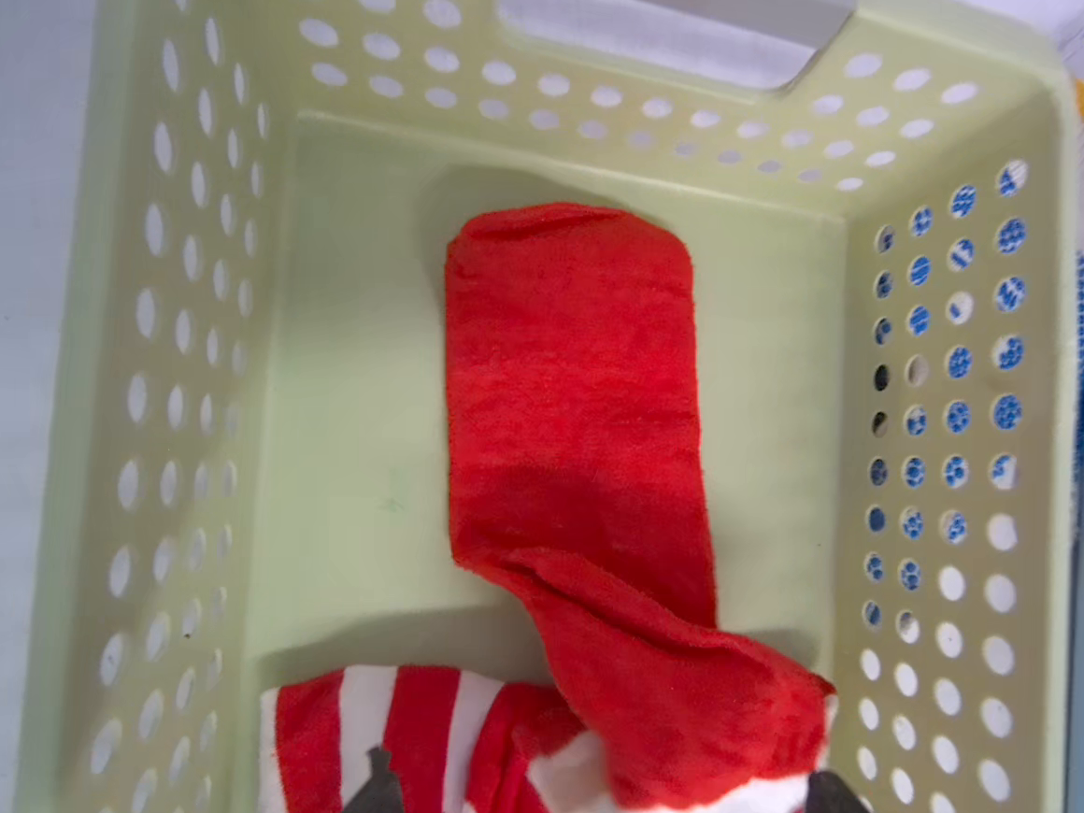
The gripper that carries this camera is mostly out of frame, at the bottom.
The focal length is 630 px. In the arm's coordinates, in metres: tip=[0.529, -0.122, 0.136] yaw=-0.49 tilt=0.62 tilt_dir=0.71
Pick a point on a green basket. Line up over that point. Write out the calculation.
Green basket: pixel (294, 165)
Spot straight below the gripper: (530, 658)
Offset right in the picture ≈ -0.071 m
Offset up in the picture ≈ 0.138 m
Picture right, in the arm's axes = (cos(yaw), sin(yaw)) = (cos(-0.49), sin(-0.49)) = (0.882, -0.471)
Picture up, in the arm's axes = (-sin(yaw), cos(yaw)) = (0.471, 0.882)
Move = offset right × picture right + offset up × picture up = -0.071 × (0.882, -0.471) + 0.138 × (0.471, 0.882) = (0.002, 0.155) m
New position = tip + move = (0.529, -0.122) + (0.002, 0.155) = (0.531, 0.033) m
Distance to move = √(0.002² + 0.155²) = 0.155 m
Lined up already (within 0.02 m)? 0.155 ≥ 0.02, so no
